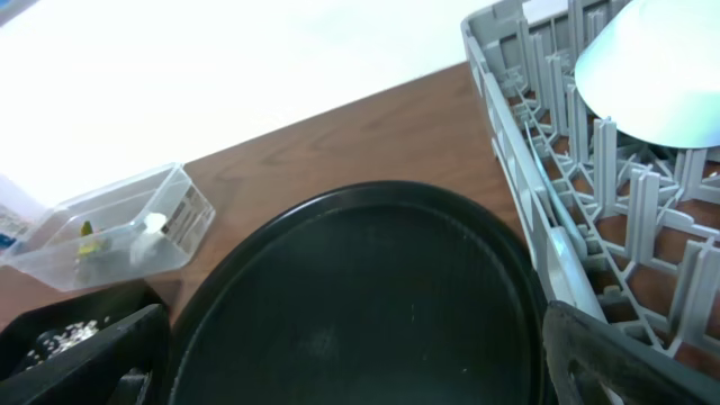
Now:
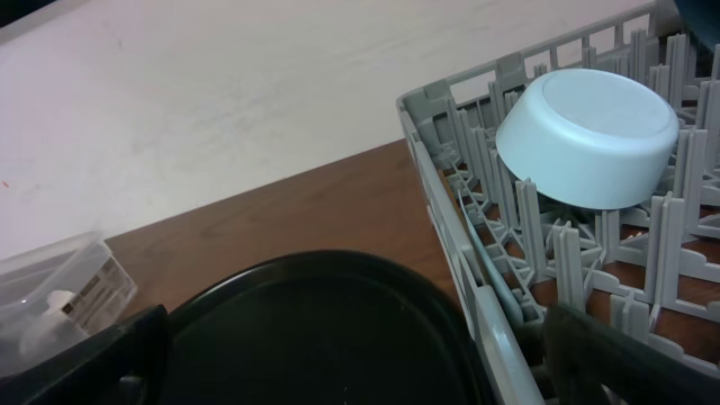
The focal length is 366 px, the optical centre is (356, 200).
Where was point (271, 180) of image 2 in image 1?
[328, 108]
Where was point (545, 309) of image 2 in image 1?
[609, 245]
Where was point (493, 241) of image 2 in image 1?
[559, 176]
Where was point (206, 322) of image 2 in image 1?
[281, 243]
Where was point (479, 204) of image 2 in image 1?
[547, 136]
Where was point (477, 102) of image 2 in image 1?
[551, 21]
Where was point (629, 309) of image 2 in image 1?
[705, 255]
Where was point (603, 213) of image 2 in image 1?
[688, 151]
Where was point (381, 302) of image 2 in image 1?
[444, 230]
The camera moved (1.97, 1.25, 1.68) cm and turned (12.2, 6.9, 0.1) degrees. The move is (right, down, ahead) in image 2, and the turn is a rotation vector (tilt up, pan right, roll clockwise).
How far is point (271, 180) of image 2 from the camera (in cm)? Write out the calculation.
Match in image 1: (328, 108)
Lens distortion: small
Without the rotation = (328, 108) rotated by (-12.2, -6.9, -0.1) degrees = (284, 187)
Shift in x = 284 - 271 = 13 px
Pixels from centre = 284 - 356 = -72 px
Depth = (focal length * move right - pixels from centre * move ahead) / shift = (366 * 1.97 - (-72) * 1.68) / 13 = (721.02 - (-120.96)) / 13 = 841.98 / 13 = 64.8 cm
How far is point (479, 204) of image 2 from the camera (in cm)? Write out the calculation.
Match in image 1: (547, 136)
Lens distortion: small
Without the rotation = (547, 136) rotated by (-12.2, -6.9, -0.1) degrees = (492, 216)
Shift in x = 492 - 479 = 13 px
Pixels from centre = 492 - 356 = 136 px
Depth = (focal length * move right - pixels from centre * move ahead) / shift = (366 * 1.97 - 136 * 1.68) / 13 = (721.02 - 228.48) / 13 = 492.54 / 13 = 37.9 cm
